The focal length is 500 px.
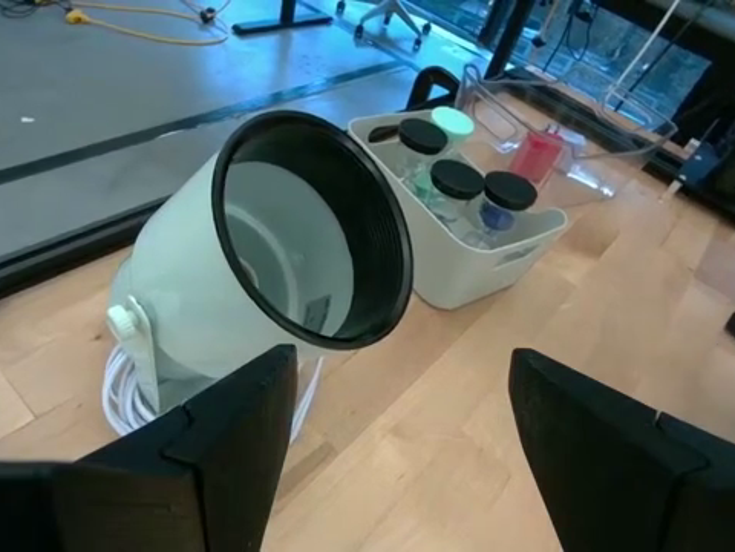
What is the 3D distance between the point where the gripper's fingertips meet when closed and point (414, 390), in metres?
0.276

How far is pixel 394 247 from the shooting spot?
0.825 feet

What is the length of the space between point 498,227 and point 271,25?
2892mm

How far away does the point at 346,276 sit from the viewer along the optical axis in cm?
27.4

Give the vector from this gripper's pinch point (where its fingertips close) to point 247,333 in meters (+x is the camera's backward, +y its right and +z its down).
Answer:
(-0.092, -0.057, 0.003)

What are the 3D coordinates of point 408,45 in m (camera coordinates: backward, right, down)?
(-3.191, 0.258, -1.478)

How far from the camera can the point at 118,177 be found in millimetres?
1667

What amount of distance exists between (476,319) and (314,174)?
244mm

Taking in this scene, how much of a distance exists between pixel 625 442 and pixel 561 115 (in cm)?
84.6

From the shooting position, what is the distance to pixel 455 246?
383mm

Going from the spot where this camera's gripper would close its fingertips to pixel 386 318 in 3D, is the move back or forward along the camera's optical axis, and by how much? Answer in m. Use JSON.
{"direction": "forward", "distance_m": 0.114}

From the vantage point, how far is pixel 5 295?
337 mm

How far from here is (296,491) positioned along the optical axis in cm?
30.1

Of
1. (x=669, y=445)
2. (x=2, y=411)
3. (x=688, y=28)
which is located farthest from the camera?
(x=688, y=28)

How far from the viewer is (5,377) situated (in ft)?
0.988

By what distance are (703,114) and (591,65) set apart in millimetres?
356

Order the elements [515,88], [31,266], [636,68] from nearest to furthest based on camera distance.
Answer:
[31,266]
[515,88]
[636,68]

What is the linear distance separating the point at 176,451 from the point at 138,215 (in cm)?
38.5

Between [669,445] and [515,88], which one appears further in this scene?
[515,88]

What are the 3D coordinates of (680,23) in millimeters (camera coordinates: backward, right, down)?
(-1002, 626, -504)

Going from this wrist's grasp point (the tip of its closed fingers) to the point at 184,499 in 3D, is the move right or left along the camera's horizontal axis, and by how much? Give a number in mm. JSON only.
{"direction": "left", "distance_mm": 28}

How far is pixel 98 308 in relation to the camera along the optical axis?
1.158 ft

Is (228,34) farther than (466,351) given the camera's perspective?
Yes

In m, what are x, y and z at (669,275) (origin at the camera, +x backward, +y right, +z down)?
(-0.581, 0.351, -0.001)

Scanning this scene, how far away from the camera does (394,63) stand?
116.04 inches

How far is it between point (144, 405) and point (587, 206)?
0.572 m

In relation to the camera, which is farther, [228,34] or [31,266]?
[228,34]
